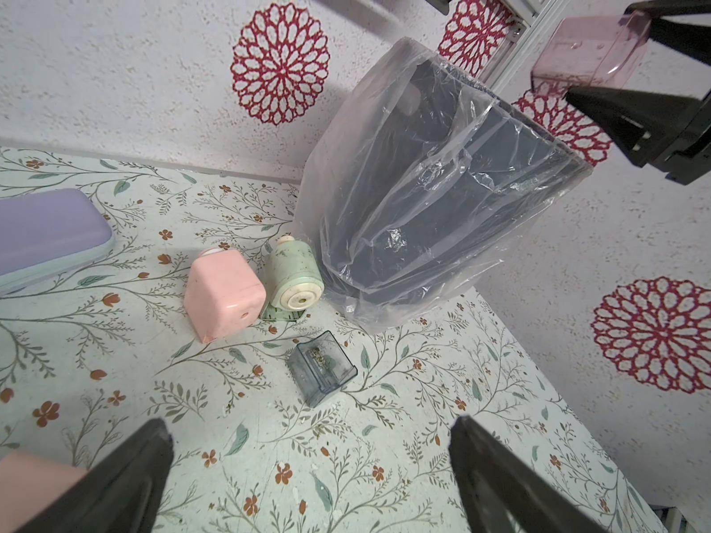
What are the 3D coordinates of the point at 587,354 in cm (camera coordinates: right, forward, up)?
(42.0, 61.0, -15.1)

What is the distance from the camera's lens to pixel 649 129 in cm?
23.5

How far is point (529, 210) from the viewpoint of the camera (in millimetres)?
305

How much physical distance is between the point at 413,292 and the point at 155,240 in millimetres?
309

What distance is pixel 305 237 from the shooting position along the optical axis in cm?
40.3

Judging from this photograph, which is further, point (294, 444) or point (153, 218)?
point (153, 218)

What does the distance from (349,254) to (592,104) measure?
24.5cm

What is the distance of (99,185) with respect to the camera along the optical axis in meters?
0.341

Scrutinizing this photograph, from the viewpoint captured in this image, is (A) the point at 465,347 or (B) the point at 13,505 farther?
(A) the point at 465,347

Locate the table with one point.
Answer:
[373, 461]

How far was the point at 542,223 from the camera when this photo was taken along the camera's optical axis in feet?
2.126

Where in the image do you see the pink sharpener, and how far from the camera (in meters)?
(223,293), 0.255 meters

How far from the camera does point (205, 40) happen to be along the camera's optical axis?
0.382 m

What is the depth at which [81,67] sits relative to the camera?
1.089 ft

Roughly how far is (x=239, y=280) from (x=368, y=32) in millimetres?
447

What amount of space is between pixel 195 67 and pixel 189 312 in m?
0.333

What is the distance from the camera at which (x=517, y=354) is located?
0.585 meters

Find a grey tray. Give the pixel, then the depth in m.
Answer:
[321, 369], 0.346 m

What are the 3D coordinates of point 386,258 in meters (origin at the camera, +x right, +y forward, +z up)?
(0.032, 0.343, 0.009)

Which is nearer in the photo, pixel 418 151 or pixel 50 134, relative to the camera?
pixel 418 151
